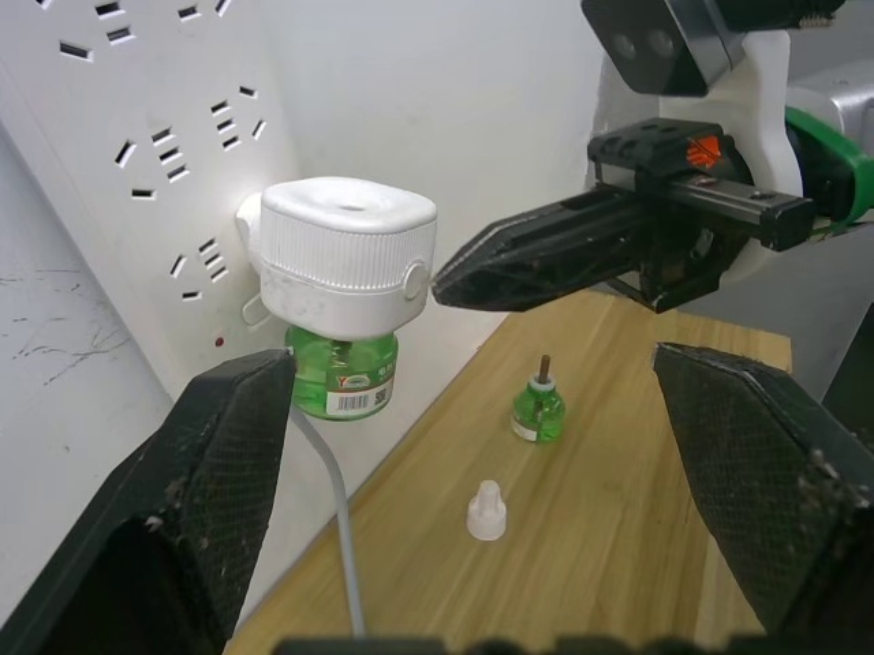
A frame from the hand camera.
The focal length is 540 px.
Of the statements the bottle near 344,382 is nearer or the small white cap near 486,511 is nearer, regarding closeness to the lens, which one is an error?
the small white cap is nearer
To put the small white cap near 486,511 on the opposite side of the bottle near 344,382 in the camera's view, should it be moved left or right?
left
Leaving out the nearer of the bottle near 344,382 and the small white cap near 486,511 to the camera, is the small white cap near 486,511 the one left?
yes
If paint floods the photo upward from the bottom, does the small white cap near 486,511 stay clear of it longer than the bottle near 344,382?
no
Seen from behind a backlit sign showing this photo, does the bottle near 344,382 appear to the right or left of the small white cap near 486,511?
right
